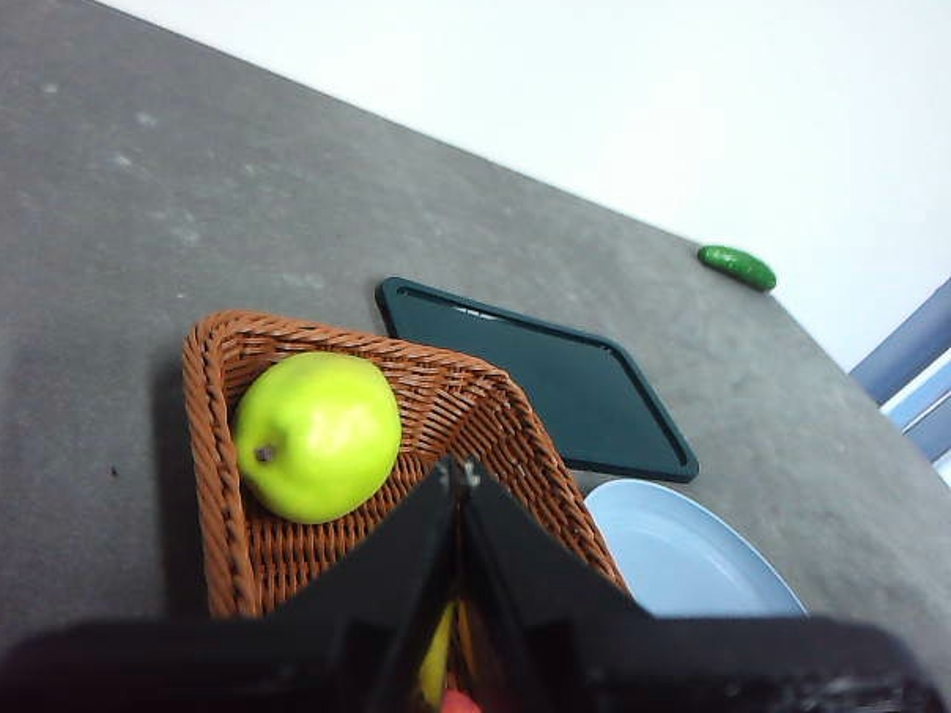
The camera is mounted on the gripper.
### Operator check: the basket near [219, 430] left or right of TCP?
Left.

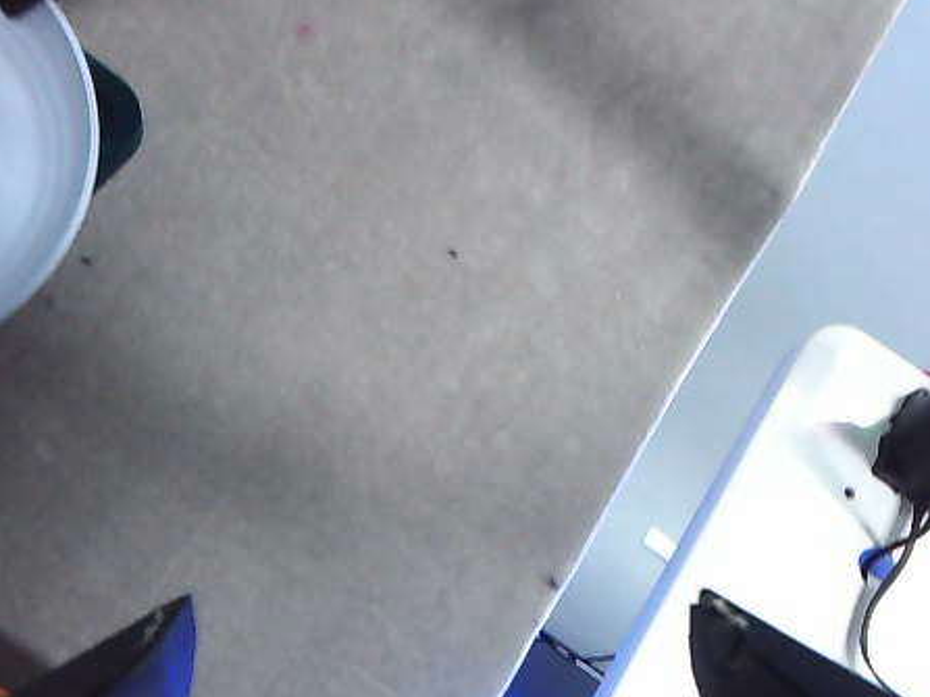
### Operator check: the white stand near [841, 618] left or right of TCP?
Right.

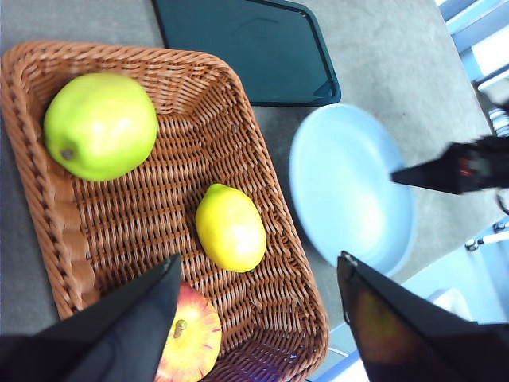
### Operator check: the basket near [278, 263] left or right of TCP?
Right.

